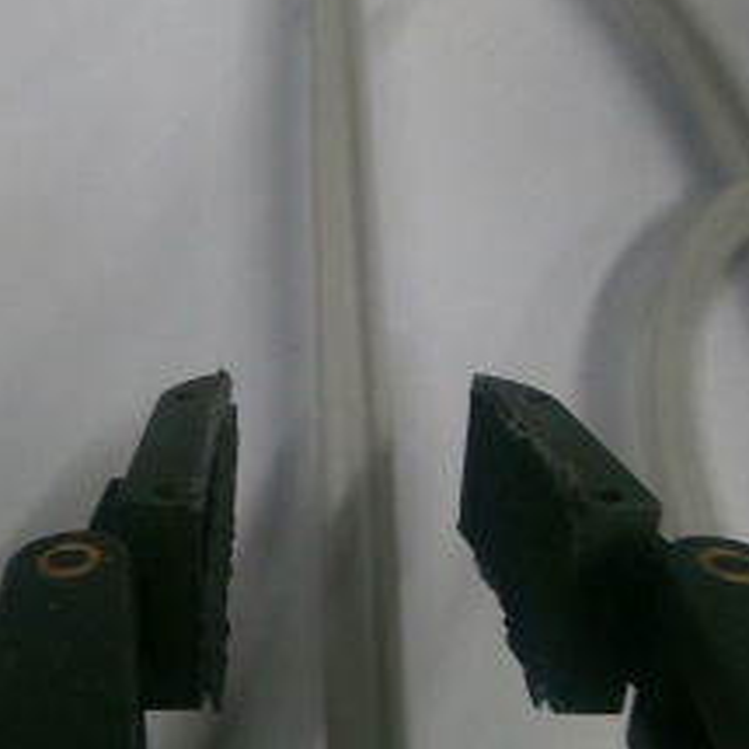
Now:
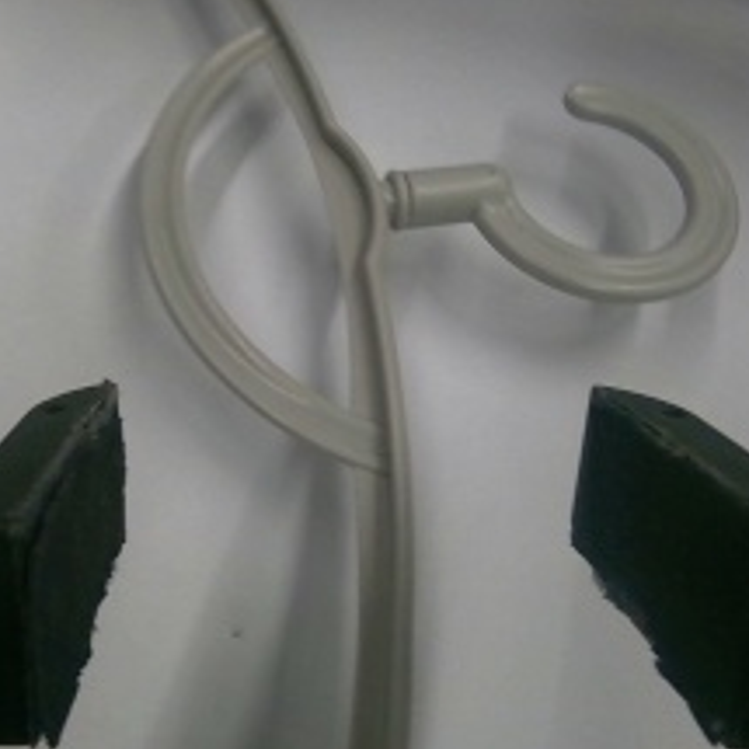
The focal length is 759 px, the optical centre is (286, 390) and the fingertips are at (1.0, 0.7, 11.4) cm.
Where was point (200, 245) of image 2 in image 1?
[700, 418]
